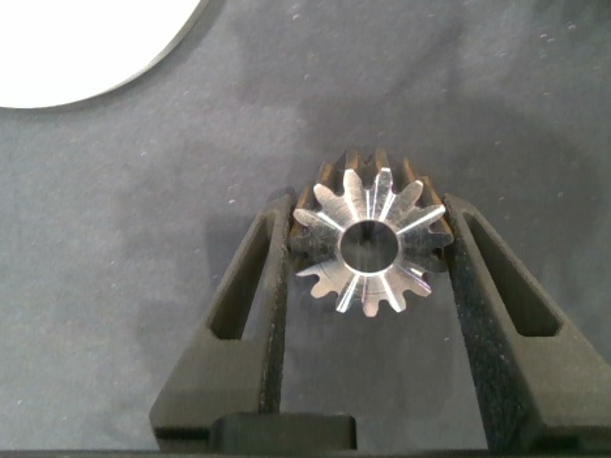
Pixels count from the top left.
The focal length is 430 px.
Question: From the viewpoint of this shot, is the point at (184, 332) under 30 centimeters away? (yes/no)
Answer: yes

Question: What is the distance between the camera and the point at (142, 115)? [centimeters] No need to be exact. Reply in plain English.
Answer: The point at (142, 115) has a depth from the camera of 13 centimeters.

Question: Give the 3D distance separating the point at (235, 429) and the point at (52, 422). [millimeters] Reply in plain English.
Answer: In the real scene, the point at (235, 429) and the point at (52, 422) are separated by 167 millimeters, point to point.

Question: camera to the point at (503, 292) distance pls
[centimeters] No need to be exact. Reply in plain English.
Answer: Measured from the camera, the point at (503, 292) is 9 centimeters away.

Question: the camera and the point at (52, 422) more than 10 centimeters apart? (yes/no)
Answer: yes

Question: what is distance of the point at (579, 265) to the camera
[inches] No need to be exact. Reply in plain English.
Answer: The estimated depth of the point at (579, 265) from the camera is 5 inches.

